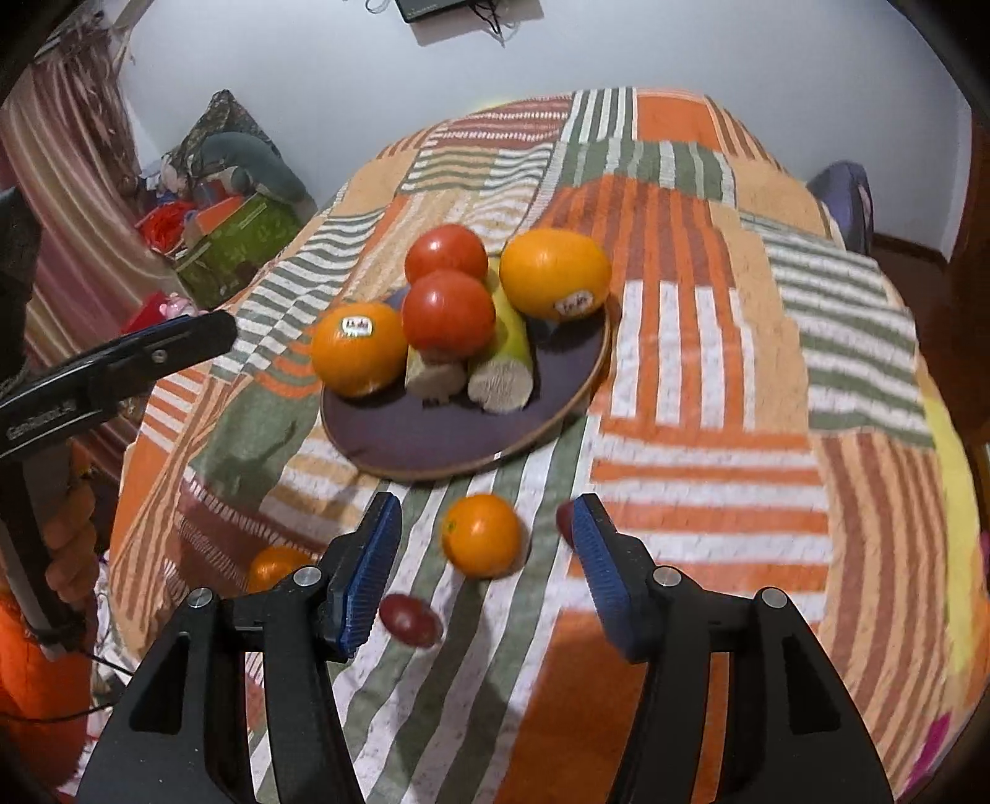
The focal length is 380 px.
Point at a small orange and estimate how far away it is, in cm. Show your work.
Pixel: (479, 529)
Edges: (442, 540), (522, 532)
Span in the image = √((522 - 442)² + (540 - 532)²) = 80 px
Physical span ≈ 3.2 cm
Depth = focal length × physical span / span in the image = 380 × 3.2 / 80 = 15.2 cm
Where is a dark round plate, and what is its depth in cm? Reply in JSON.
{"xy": [393, 436], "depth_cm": 21.8}
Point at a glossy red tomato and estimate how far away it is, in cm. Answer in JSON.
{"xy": [448, 247], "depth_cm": 19.5}
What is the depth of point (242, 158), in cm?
105.7
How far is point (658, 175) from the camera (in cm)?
31.0
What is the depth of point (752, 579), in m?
0.111
